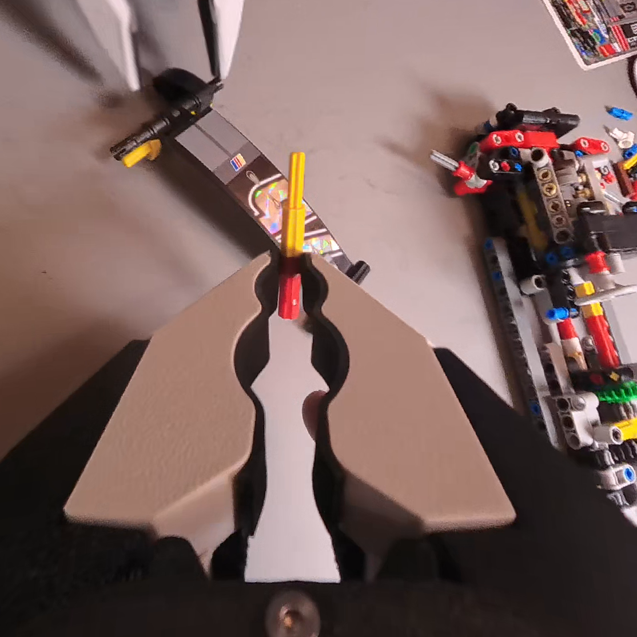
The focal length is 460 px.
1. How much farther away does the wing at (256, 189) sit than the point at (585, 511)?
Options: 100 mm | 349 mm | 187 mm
100 mm
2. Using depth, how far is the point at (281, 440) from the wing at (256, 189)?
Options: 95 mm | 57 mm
95 mm
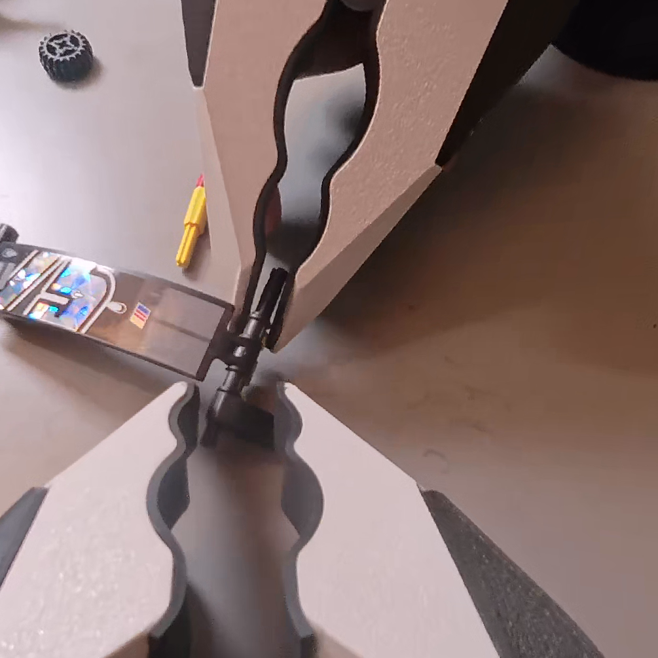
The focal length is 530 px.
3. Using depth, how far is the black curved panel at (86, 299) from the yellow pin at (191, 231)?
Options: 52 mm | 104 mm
52 mm
